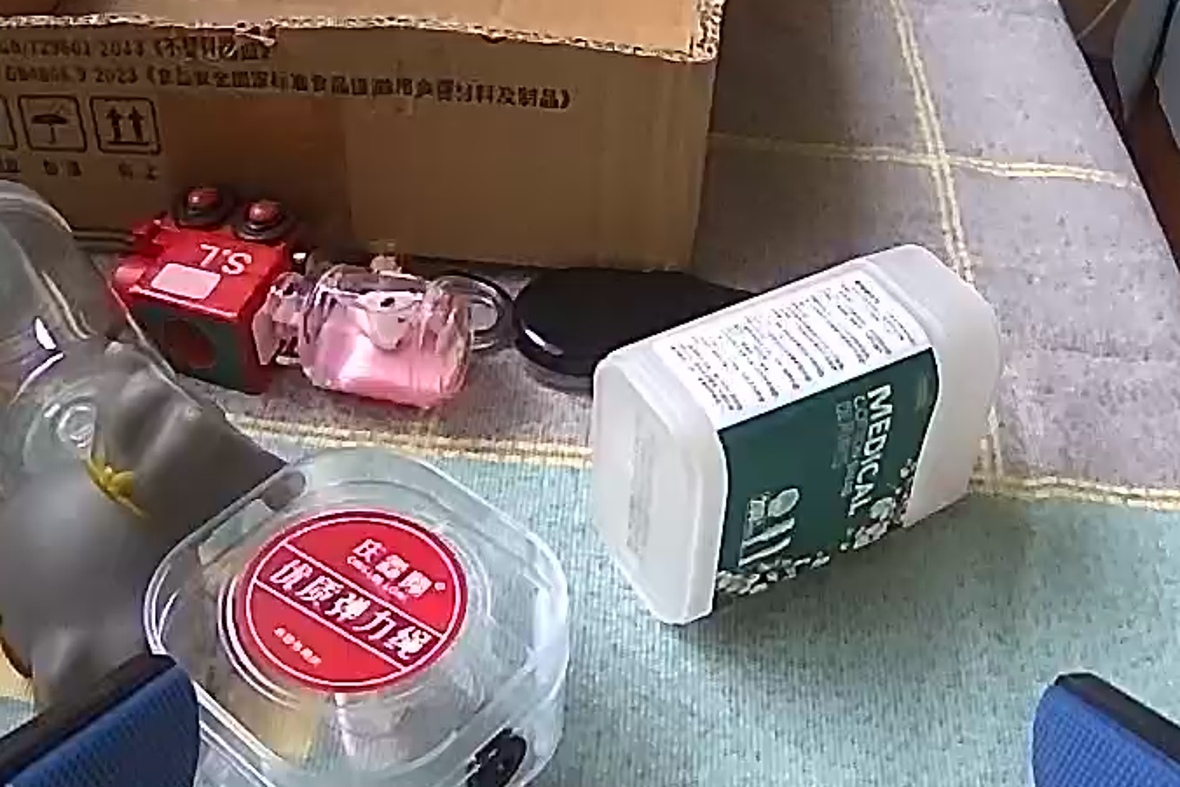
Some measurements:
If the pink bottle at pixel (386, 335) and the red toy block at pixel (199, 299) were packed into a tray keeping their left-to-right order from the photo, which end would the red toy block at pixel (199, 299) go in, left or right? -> Left.
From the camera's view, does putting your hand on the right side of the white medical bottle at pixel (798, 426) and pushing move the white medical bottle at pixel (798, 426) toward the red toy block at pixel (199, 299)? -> Yes.
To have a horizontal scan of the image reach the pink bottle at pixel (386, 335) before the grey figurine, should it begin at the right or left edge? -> Right.
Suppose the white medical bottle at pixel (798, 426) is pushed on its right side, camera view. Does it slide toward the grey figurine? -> Yes.
